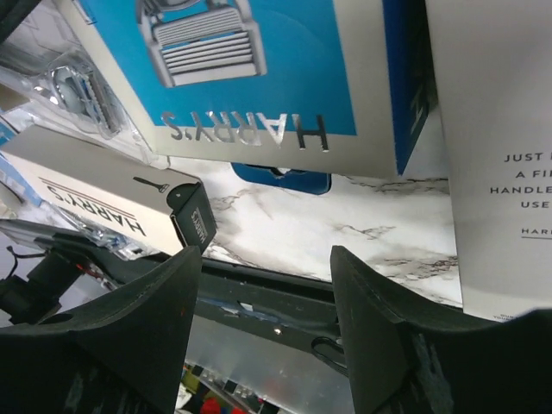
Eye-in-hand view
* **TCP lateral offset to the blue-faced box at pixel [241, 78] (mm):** 5 left
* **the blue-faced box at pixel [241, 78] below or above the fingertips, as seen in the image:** above
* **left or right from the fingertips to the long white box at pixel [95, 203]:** left
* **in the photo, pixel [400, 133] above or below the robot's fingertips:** above
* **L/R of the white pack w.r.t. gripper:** right
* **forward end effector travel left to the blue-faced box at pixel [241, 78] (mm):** 13
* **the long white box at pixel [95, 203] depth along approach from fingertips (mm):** 79
